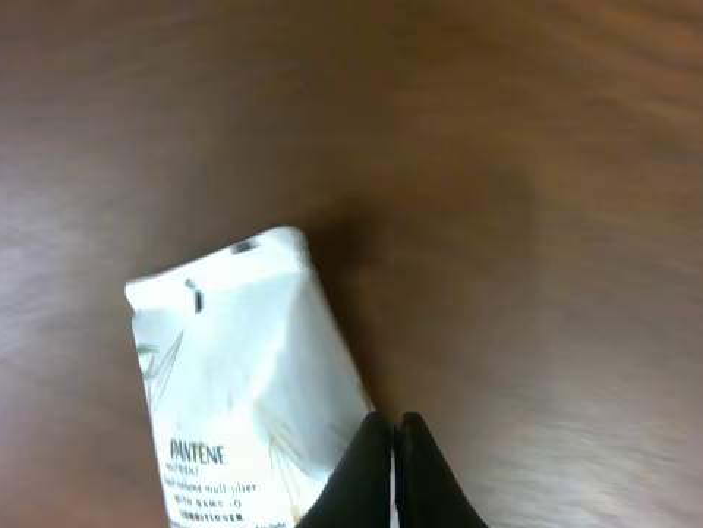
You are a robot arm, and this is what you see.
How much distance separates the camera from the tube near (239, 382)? 14.4 cm
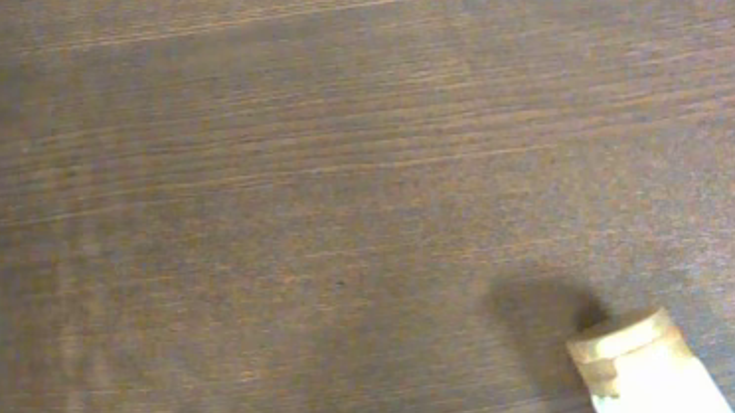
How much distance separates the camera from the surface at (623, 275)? 36.5 cm
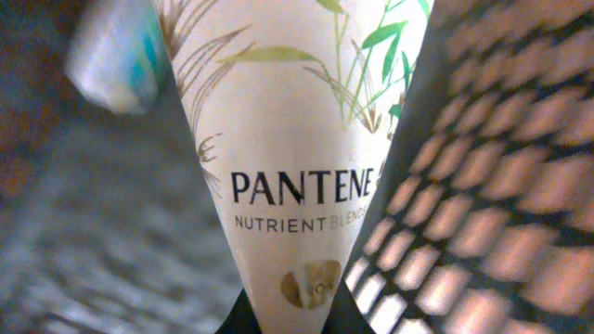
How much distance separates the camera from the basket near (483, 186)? 16.8 cm
